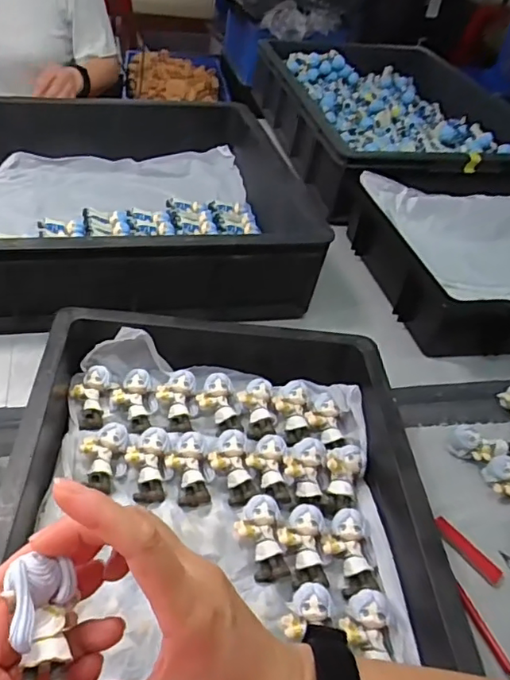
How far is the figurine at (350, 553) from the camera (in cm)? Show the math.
Opposite edges: (338, 510), (356, 593)
Actual size ≈ 6.7 cm
Size in the image = √((356 - 338)² + (593 - 510)²) = 85 px
Focal length ≈ 540 px
Depth = focal length · actual size / size in the image = 540 · 6.7 / 85 = 42.6 cm
